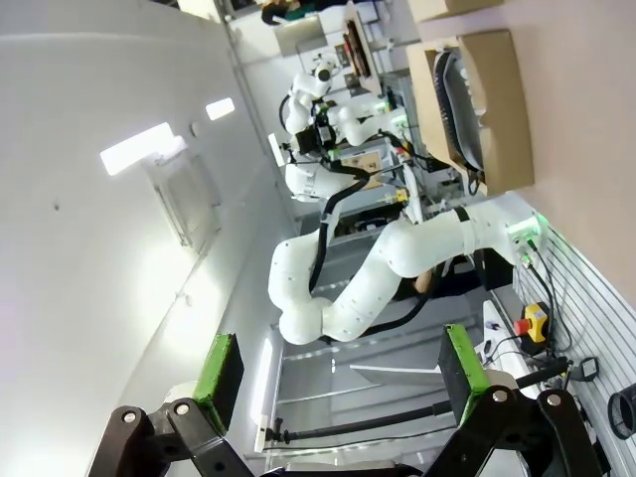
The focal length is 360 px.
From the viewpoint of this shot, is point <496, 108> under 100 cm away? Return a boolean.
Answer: true
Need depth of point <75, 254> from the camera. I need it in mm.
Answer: About 1669 mm.
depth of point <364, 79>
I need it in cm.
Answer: Point <364, 79> sits about 242.1 cm away.
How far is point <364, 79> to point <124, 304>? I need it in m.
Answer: It's about 2.220 m.
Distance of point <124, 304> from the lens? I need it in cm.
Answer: Around 196.9 cm.
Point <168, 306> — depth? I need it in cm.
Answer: 238.5 cm, roughly.
